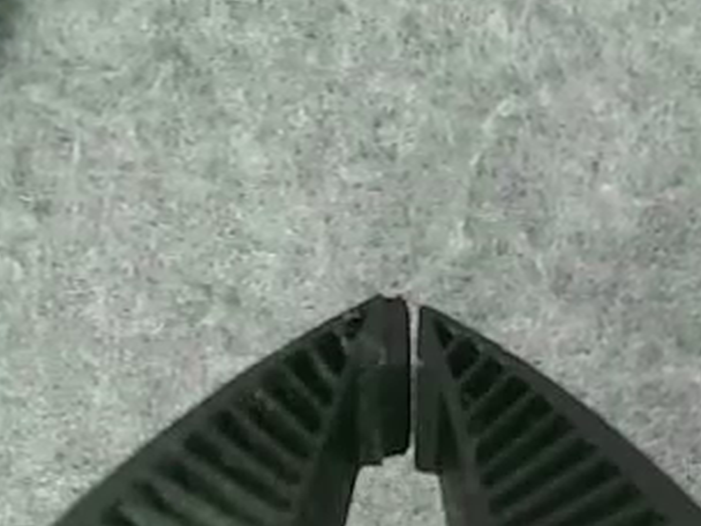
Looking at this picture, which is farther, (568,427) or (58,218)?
(58,218)

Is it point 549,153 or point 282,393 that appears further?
point 549,153

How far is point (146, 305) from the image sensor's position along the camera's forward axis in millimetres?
258

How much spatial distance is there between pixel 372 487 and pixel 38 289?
9.5 centimetres

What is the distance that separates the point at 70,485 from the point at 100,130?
0.095 metres

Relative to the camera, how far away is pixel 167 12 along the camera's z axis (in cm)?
22.9

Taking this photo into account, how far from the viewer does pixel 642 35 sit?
220mm

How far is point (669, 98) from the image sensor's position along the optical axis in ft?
0.737

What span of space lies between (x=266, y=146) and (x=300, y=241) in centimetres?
2.4

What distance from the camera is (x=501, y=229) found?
241 millimetres

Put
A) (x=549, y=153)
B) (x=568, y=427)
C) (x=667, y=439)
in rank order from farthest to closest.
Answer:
1. (x=667, y=439)
2. (x=549, y=153)
3. (x=568, y=427)

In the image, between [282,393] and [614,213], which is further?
[614,213]

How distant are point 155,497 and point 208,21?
0.148 meters

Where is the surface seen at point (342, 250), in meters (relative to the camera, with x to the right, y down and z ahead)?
(-0.002, -0.003, 0.247)

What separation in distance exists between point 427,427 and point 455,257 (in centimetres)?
12.2

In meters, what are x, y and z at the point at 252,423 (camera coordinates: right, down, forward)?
(-0.010, 0.017, 0.113)

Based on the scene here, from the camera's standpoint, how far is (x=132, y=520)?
9.7 centimetres

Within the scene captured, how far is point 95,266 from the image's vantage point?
25.5 cm

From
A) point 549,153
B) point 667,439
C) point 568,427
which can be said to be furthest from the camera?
point 667,439

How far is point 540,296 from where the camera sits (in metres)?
0.247

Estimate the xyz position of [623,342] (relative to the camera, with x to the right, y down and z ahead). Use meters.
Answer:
(0.066, 0.020, 0.249)

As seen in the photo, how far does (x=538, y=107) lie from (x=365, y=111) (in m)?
0.039

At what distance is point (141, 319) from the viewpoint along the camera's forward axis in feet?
0.850
